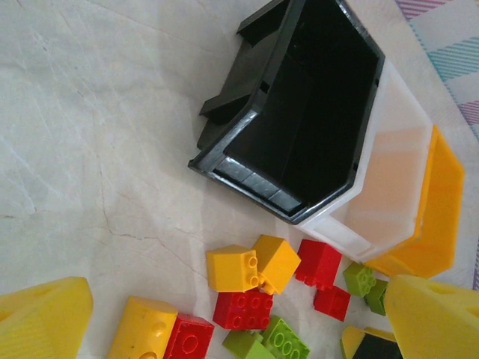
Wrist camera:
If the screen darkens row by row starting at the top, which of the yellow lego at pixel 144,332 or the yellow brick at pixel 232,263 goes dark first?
the yellow brick
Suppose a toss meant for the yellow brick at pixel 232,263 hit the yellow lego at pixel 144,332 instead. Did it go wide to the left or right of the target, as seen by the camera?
left
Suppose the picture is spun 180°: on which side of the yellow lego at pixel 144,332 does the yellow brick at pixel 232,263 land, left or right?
left
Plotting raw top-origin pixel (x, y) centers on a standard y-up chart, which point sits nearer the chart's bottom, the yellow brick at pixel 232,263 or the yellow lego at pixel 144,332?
the yellow brick
